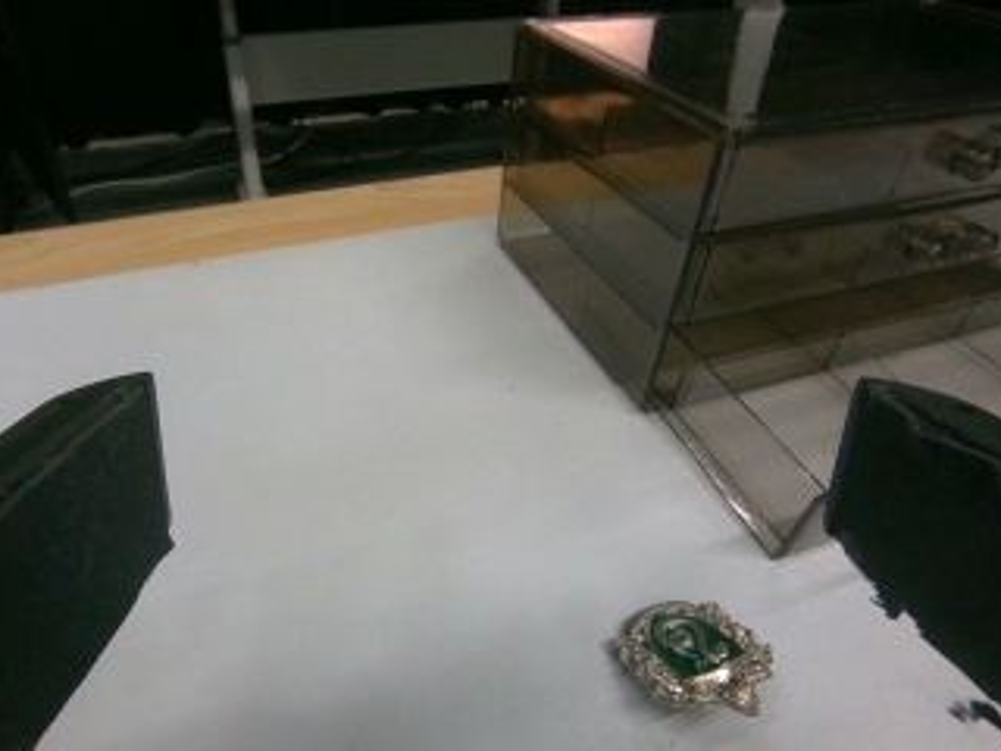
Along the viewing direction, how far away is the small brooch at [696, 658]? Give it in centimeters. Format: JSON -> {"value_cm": 17.0}
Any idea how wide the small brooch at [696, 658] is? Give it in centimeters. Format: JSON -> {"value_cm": 3.8}
